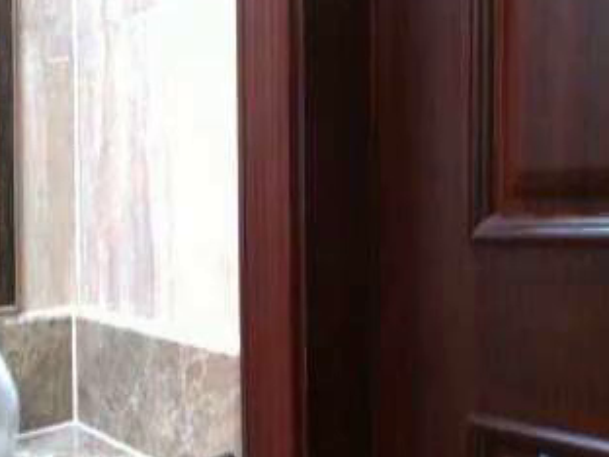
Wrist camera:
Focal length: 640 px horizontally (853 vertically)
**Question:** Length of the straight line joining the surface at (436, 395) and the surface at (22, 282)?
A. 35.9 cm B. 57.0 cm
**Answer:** B

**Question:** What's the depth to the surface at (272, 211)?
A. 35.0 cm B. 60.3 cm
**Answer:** B

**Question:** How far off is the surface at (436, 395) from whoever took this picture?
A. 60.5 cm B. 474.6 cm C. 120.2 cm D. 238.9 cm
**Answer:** A

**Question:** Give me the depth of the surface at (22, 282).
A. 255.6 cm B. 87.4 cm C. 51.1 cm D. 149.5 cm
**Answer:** B

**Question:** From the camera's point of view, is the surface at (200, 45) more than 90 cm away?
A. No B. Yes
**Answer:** A

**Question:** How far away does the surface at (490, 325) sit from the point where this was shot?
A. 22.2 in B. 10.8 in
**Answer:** A

